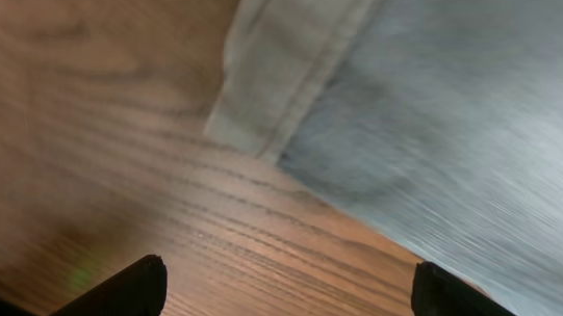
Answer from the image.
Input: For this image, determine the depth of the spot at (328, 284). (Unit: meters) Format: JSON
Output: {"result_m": 0.201}
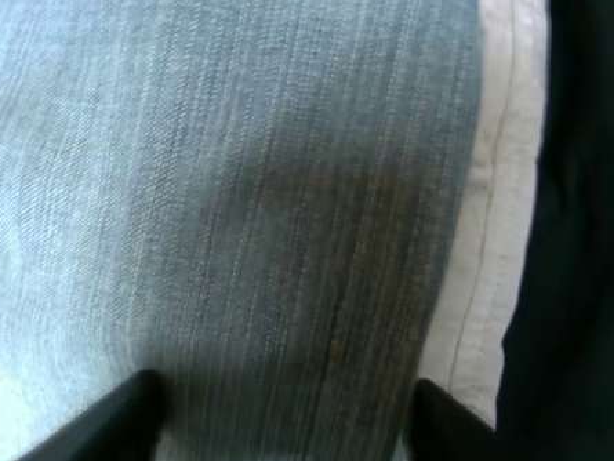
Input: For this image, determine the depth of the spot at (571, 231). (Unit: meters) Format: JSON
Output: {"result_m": 0.117}
